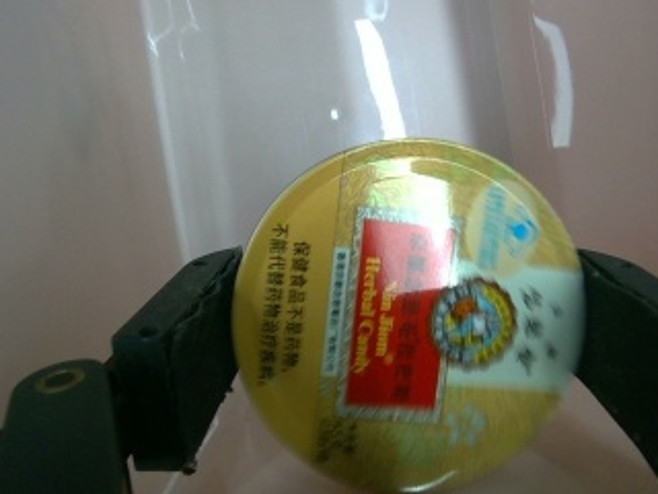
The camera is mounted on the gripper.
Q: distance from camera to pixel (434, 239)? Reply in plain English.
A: 78 millimetres.
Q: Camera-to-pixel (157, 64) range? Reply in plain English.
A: Around 182 millimetres.
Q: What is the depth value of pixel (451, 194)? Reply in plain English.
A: Around 77 millimetres.
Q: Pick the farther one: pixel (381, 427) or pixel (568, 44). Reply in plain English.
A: Pixel (568, 44) is deeper.
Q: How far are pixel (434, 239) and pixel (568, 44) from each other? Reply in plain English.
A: About 163 millimetres.
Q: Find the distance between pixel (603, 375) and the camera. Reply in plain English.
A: That's 79 millimetres.
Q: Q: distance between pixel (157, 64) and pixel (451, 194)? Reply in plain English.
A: Best guess: 152 millimetres.
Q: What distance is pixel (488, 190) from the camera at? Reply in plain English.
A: Close to 76 millimetres.
